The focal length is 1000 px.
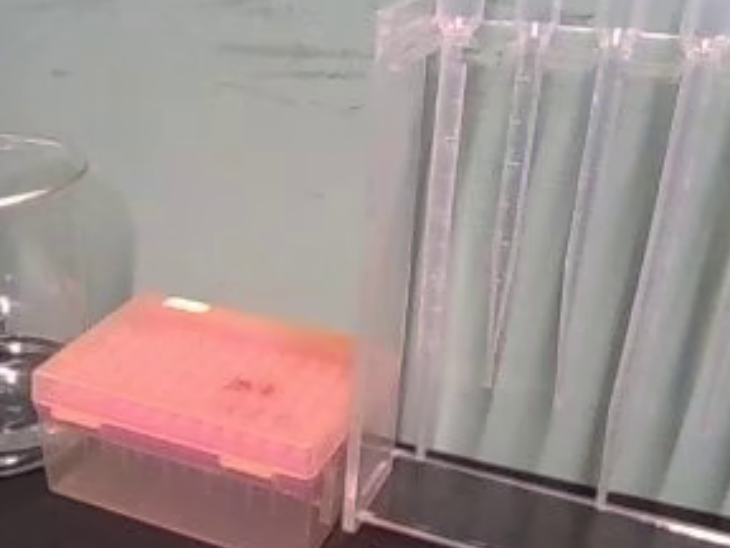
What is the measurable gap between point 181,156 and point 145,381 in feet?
0.334

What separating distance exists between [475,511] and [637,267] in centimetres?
10.8

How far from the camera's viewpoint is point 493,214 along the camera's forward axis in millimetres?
369

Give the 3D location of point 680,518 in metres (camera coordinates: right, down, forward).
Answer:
(0.118, 0.093, 0.387)

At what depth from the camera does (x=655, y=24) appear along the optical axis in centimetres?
33.1

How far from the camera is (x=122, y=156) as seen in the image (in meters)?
0.419

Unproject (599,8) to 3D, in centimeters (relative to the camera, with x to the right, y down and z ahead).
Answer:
(7.1, -8.1, 32.6)

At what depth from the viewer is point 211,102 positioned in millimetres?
397

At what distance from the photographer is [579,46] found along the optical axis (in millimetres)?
309

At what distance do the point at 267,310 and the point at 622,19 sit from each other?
0.595ft

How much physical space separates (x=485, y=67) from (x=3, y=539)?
238 millimetres

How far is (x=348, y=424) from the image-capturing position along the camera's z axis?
355 mm

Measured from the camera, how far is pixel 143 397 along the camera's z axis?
1.149 feet

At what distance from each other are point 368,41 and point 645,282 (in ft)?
0.424

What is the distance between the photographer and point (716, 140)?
0.339 metres

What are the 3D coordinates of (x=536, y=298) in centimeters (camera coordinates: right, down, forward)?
(6.2, 0.9, 37.9)

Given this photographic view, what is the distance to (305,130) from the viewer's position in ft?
1.278

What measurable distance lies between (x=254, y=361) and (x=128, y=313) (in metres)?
0.064
